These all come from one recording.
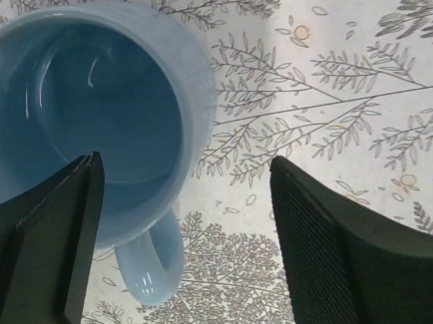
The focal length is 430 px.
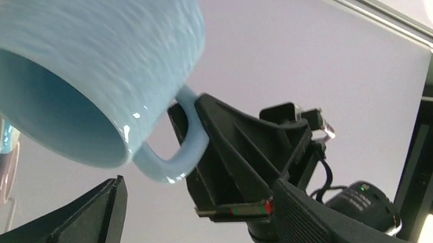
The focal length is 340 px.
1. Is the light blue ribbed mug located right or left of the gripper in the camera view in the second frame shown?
Left
